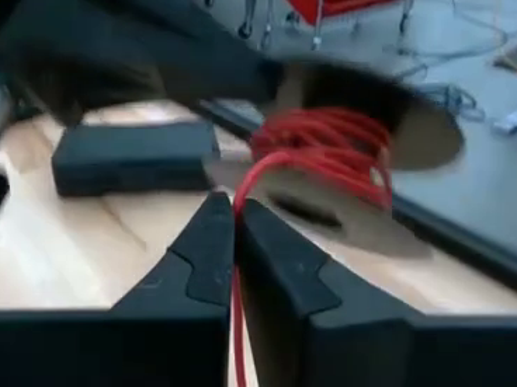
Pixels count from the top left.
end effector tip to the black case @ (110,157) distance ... 32 centimeters
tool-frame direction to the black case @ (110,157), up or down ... down
